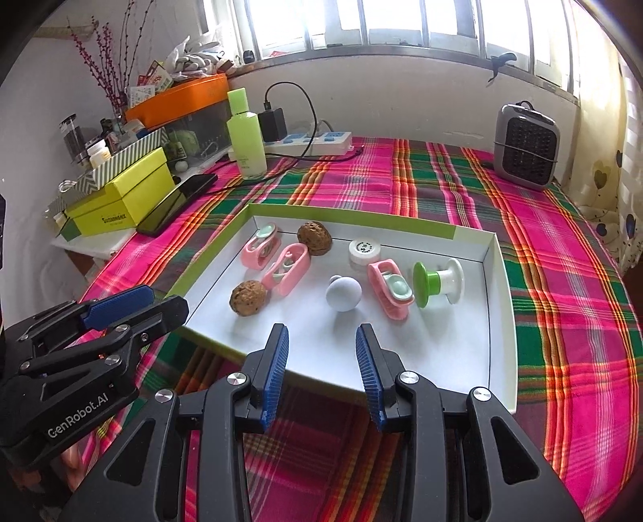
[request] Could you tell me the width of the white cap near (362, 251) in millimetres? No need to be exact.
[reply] Approx. 25 mm.
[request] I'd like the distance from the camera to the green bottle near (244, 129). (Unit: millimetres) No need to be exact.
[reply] Approx. 321 mm.
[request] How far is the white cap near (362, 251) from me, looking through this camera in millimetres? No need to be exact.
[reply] Approx. 197 mm.
